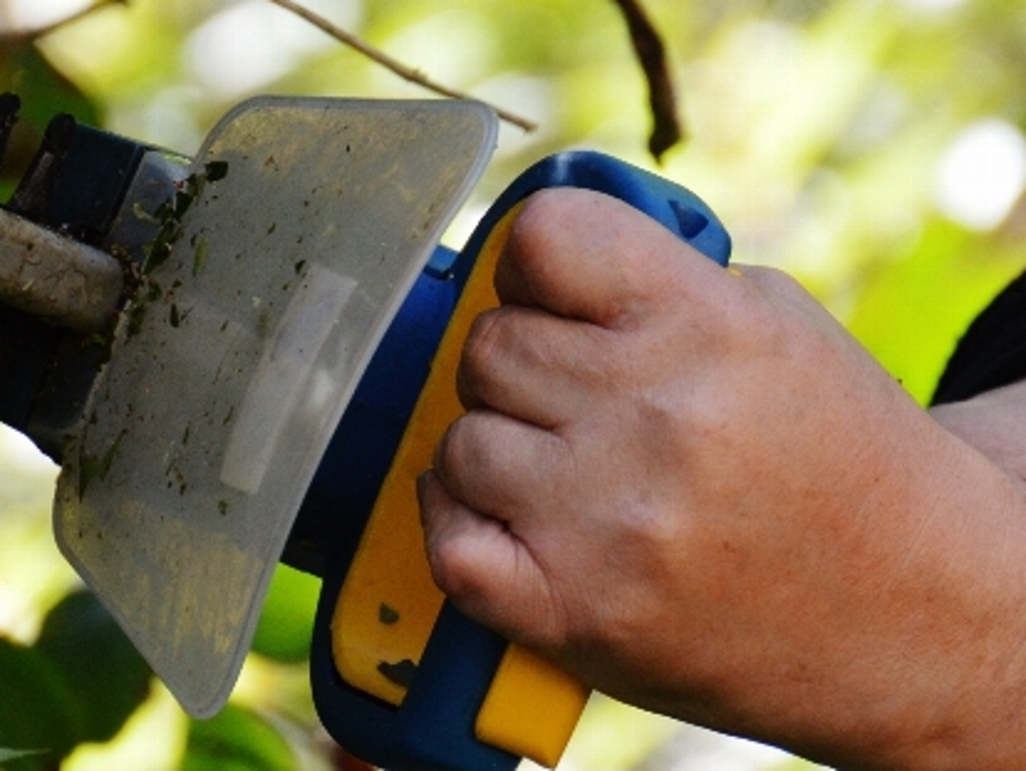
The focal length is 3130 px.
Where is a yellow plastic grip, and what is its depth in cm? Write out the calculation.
Pixel: (407, 583)
Opposite edges: (486, 742), (491, 231)
Size in the image = √((491 - 486)² + (742 - 231)²) = 511 px
Physical size ≈ 11.1 cm
Distance = focal length × physical size / size in the image = 3130 × 11.1 / 511 = 68.0 cm
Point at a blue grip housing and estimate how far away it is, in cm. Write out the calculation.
Pixel: (368, 462)
Opposite edges: (358, 754), (556, 154)
Size in the image = √((556 - 358)² + (754 - 154)²) = 632 px
Physical size ≈ 13.7 cm
Distance = focal length × physical size / size in the image = 3130 × 13.7 / 632 = 67.8 cm
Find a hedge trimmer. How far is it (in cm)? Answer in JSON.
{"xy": [102, 321], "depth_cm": 67.8}
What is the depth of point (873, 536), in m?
0.652
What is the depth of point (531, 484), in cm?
64.2
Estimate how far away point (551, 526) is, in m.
0.642
